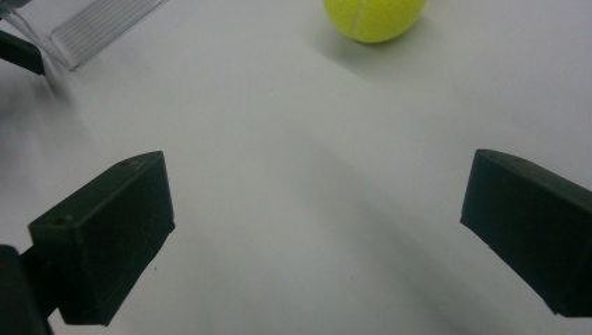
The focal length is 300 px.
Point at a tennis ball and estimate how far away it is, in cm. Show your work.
Pixel: (370, 21)
Edges: (333, 21), (413, 21)
Apparent size = 413 - 333 = 80 px
Physical size ≈ 4.8 cm
Depth = focal length * physical size / apparent size = 300 * 4.8 / 80 = 18.0 cm
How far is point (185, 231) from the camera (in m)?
0.184
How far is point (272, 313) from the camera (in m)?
0.150
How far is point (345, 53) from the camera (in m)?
0.216
